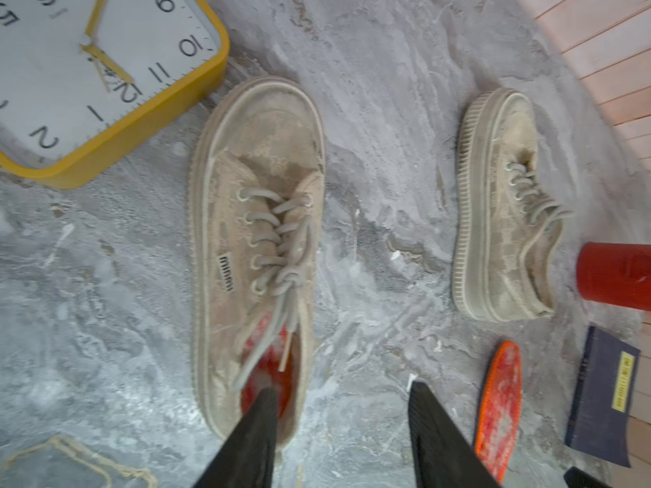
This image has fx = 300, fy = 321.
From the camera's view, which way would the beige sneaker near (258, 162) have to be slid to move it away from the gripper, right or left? left
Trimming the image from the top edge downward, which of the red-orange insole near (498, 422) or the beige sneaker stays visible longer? the red-orange insole
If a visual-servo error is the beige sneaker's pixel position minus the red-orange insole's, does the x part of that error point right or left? left
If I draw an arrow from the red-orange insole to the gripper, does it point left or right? left
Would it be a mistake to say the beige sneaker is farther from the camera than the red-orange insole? yes
